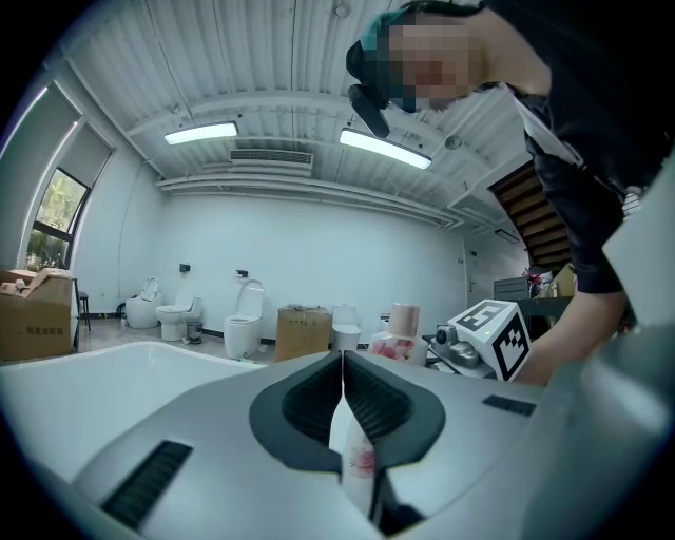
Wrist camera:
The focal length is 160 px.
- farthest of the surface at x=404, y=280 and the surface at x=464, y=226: The surface at x=464, y=226.
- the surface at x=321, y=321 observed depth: 180 centimeters.
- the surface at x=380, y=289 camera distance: 294 centimeters.
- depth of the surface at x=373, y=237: 308 centimeters.
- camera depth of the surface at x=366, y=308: 283 centimeters.
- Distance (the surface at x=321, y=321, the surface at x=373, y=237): 201 centimeters.
